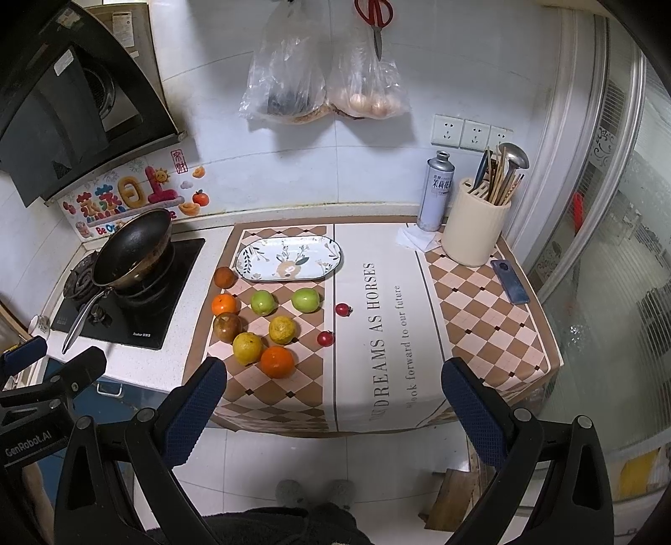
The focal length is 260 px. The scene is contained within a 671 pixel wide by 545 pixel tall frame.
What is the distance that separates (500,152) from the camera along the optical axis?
0.47 m

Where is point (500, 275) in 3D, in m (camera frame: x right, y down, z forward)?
(0.464, -0.027, 0.615)

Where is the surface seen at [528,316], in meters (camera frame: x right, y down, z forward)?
(0.508, 0.083, 0.532)

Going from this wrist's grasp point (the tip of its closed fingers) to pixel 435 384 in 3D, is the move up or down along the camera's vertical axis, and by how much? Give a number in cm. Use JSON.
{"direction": "down", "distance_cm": 16.1}

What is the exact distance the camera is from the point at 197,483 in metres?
0.88

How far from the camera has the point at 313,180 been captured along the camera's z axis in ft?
2.36

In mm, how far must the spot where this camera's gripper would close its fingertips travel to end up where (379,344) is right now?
415

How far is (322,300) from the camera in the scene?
1.976 ft

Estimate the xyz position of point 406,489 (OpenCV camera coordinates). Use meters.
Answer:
(0.328, 0.925, 0.867)

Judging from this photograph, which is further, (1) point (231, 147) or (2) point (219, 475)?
(2) point (219, 475)

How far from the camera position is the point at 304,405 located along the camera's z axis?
1.483 feet

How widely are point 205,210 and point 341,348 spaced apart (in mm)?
645

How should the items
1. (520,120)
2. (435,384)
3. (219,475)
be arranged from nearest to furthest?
(435,384), (520,120), (219,475)

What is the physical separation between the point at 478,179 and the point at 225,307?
2.253ft

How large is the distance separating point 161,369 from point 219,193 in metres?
0.55

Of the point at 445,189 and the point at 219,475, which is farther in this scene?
the point at 219,475

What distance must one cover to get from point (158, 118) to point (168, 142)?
0.08 m

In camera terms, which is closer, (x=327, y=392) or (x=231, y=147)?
(x=327, y=392)

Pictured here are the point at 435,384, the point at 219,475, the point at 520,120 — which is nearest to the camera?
the point at 435,384

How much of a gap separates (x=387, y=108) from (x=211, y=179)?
0.55 meters

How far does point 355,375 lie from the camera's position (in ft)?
1.59

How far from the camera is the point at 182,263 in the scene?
2.316 feet

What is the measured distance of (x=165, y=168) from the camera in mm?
635

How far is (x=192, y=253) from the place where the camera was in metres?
0.73

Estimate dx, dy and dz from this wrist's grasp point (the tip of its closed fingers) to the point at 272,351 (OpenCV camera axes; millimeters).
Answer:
(-118, 90, 345)

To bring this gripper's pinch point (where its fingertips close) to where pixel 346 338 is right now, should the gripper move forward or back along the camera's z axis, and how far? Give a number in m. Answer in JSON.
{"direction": "forward", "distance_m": 0.408}

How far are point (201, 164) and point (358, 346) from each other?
67.5cm
